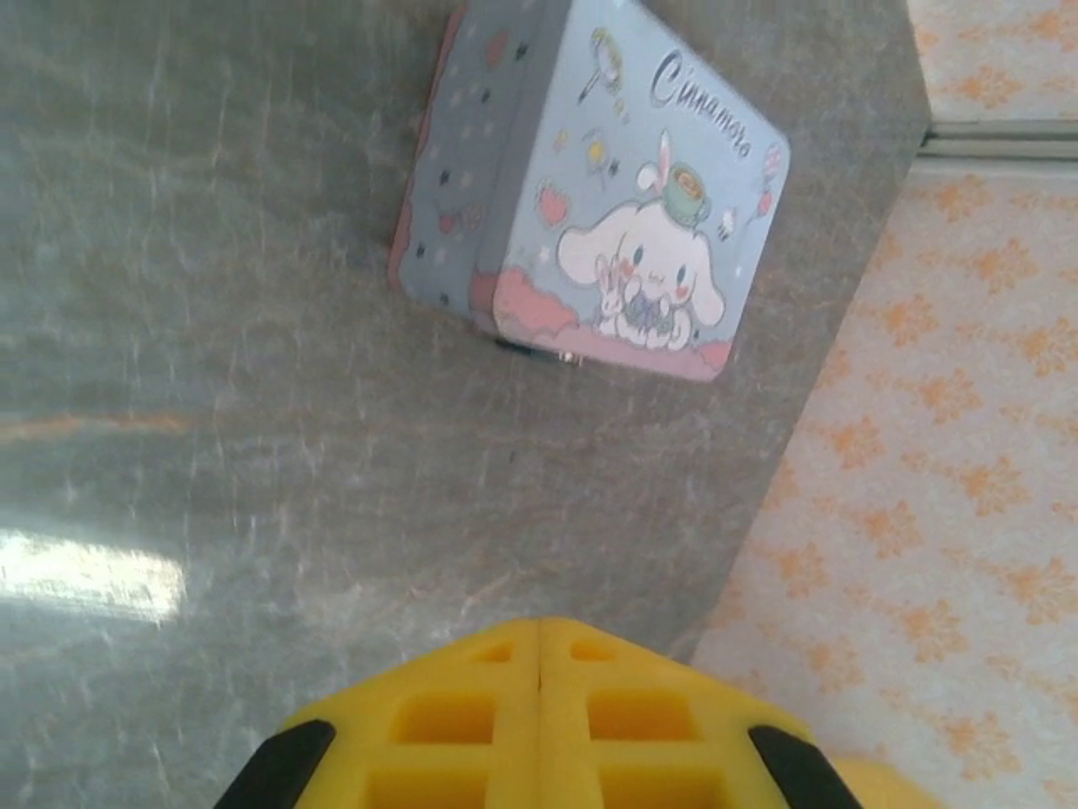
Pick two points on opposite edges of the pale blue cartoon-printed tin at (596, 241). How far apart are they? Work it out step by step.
True span ≈ 13.3 cm
Edge pixels: (547, 348), (688, 47)
Span in pixels = sqrt((688 - 547)^2 + (348 - 47)^2) = 332 px
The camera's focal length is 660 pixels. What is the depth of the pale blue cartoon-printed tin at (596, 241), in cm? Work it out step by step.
Distance = focal length * true span / span in pixels = 660 * 13.3 / 332 = 26.4 cm
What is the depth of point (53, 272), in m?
0.204
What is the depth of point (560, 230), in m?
0.243
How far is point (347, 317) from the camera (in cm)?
27.8
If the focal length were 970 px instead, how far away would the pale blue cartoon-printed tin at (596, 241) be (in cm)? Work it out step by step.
Distance = focal length * true span / span in pixels = 970 * 13.3 / 332 = 38.9 cm
